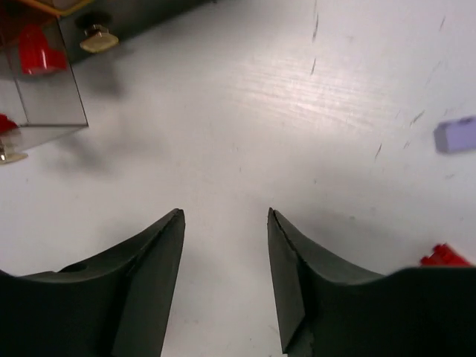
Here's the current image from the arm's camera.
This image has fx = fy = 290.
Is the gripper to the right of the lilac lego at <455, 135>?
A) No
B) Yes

A)

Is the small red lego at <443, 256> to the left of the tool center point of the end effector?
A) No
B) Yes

A)

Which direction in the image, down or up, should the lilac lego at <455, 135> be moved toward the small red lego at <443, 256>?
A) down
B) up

A)

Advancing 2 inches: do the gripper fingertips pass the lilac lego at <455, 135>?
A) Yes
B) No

B)

